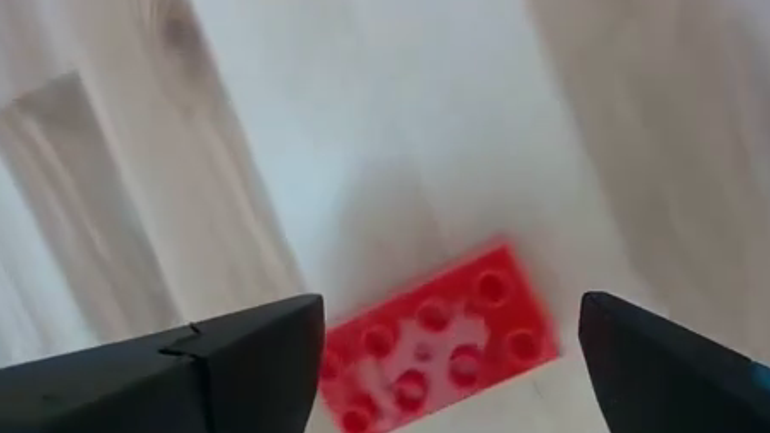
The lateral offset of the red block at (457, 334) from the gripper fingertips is 4 mm right.
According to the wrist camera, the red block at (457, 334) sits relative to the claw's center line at 19 mm down.
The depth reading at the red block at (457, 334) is 141 mm.
